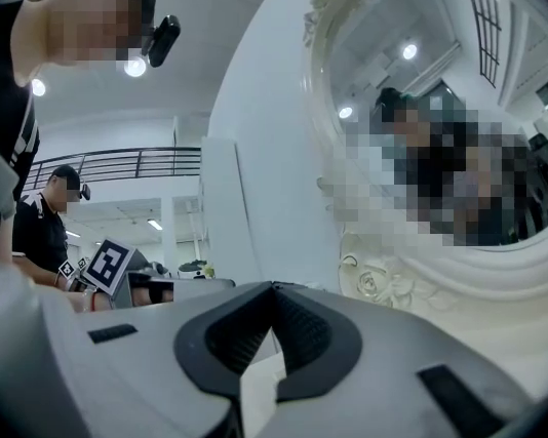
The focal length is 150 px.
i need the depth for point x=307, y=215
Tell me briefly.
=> About 47.9 centimetres from the camera.
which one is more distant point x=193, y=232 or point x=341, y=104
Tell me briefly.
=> Probably point x=193, y=232.
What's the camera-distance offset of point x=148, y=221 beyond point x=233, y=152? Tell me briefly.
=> About 240.4 centimetres further away.
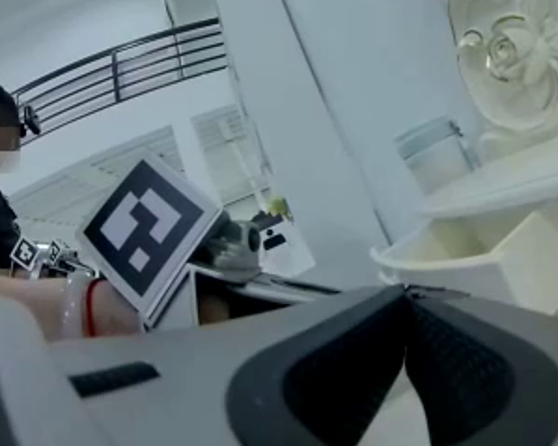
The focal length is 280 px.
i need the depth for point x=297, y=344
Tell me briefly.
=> About 7.9 centimetres from the camera.
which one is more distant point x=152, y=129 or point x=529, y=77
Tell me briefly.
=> Probably point x=152, y=129.
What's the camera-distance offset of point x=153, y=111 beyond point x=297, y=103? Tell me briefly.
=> About 230.4 centimetres further away.
